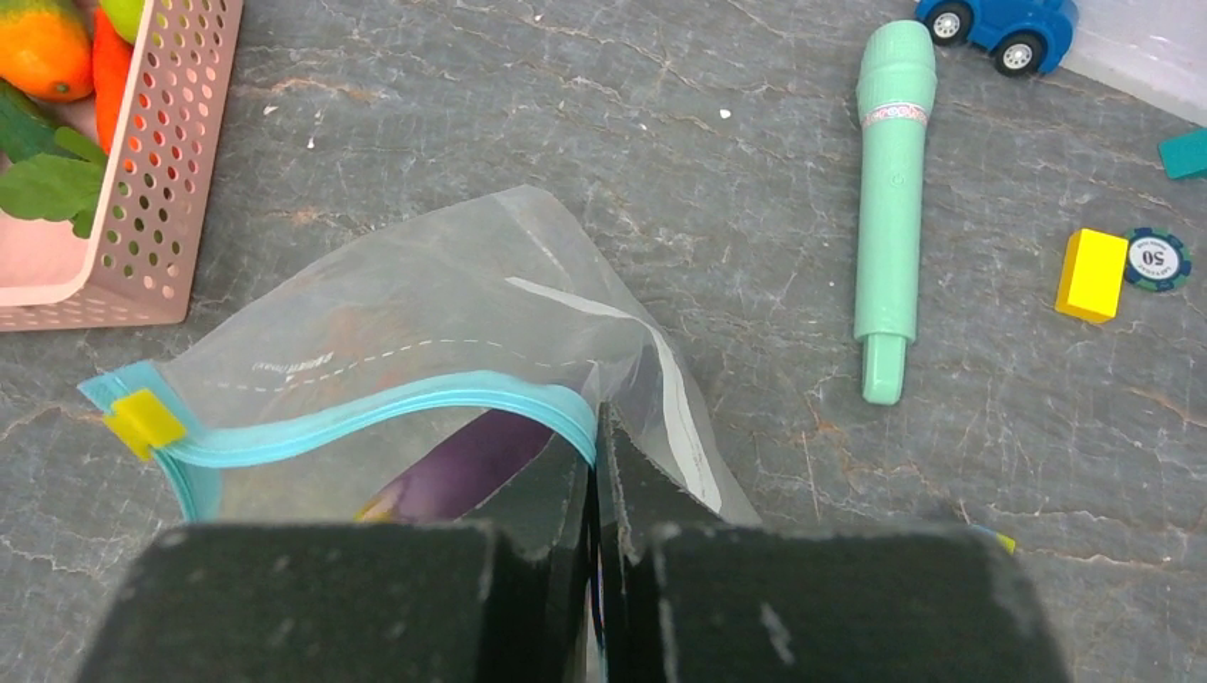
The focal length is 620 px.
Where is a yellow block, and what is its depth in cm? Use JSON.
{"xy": [1095, 256], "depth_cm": 35.0}
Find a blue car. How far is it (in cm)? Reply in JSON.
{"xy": [1019, 29], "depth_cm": 38.3}
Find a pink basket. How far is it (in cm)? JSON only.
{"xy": [107, 281], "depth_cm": 33.1}
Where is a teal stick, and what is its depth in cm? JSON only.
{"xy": [898, 53], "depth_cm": 36.4}
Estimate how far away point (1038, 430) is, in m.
0.34
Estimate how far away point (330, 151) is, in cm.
42.7
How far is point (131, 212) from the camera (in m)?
0.35
